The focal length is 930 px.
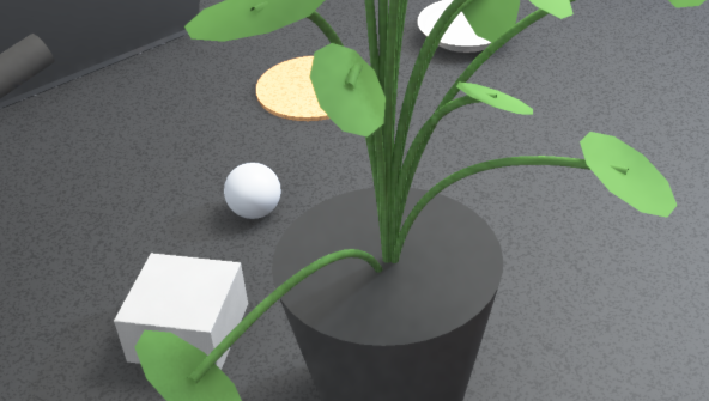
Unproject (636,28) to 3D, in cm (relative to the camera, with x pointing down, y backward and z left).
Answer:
(-16.1, -85.8, -26.2)

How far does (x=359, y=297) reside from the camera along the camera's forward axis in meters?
0.458

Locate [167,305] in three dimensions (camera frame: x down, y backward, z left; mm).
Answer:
(63, -559, 111)

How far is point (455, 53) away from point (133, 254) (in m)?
0.351

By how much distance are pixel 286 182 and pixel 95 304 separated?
0.169 metres

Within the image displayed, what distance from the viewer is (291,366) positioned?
56.6 cm

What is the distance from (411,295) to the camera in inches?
18.01

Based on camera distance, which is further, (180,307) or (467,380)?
(180,307)

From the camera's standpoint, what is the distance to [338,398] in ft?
1.602

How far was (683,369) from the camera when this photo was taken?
0.546 meters

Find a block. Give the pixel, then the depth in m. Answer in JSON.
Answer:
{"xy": [183, 302], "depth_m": 0.560}

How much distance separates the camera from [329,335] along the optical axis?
0.440 meters

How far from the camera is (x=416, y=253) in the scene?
0.481 meters

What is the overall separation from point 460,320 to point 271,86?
410mm

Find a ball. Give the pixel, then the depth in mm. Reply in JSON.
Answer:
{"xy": [252, 190], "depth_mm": 648}

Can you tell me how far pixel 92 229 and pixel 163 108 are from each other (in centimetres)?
15.5

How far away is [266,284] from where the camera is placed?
62.2 centimetres
